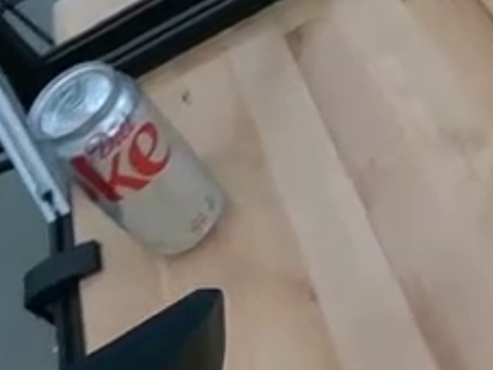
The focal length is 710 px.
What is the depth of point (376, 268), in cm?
40.1
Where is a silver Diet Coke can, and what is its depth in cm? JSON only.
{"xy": [137, 168], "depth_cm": 39.7}
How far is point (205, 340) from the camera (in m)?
0.092
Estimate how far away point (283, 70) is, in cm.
52.9
